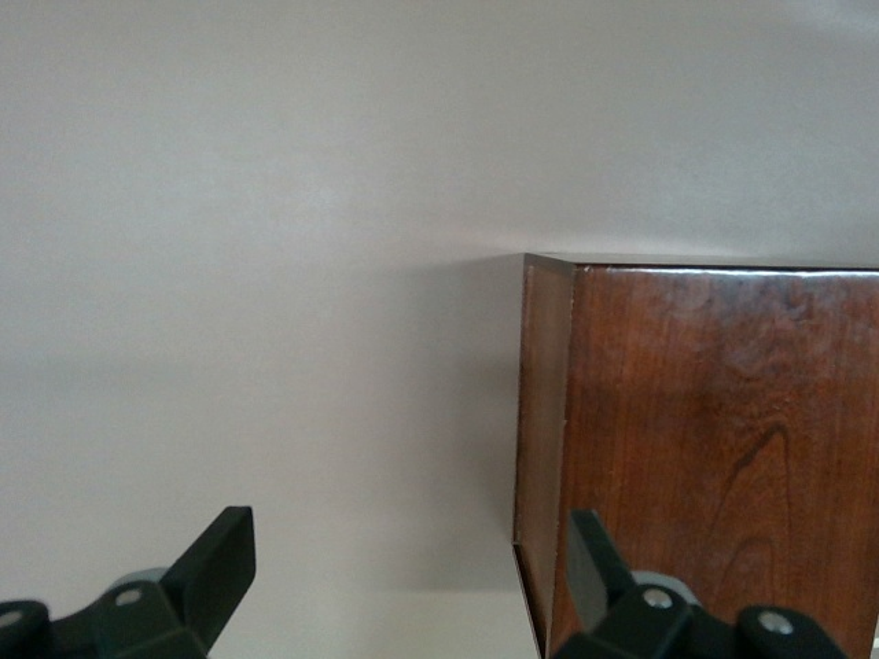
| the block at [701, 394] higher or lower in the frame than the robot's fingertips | higher |
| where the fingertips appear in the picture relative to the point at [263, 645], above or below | above |
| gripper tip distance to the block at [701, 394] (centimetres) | 29.3 |
